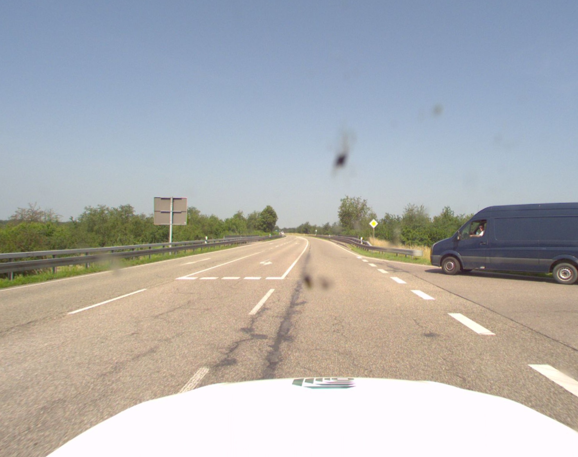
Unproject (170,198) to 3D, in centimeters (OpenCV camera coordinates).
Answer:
(-864, -216, 2894)

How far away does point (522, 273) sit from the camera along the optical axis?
13.2 meters

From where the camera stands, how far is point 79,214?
3286 inches

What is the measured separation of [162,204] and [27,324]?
23367 millimetres

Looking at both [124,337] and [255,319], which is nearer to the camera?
[124,337]

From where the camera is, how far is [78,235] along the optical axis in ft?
243

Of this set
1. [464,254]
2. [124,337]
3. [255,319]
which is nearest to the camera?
[124,337]

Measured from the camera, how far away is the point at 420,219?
3026 inches

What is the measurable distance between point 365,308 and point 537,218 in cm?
842

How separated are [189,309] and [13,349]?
2.77m

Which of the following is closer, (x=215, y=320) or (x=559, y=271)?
(x=215, y=320)

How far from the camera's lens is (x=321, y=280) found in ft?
36.7

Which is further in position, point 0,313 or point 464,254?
point 464,254

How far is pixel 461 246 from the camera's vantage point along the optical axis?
44.4ft

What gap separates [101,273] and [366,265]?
1029cm

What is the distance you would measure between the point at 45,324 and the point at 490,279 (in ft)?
34.1

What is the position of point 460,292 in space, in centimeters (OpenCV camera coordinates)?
(425, 156, 902)

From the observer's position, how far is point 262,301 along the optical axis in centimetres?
810

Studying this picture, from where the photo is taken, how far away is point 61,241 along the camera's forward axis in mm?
70920

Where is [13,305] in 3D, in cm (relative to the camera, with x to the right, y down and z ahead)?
(-555, 155, 813)

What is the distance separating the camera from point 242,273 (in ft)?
43.9

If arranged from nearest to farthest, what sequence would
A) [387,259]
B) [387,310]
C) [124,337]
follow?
1. [124,337]
2. [387,310]
3. [387,259]

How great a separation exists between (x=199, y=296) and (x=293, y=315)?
116 inches
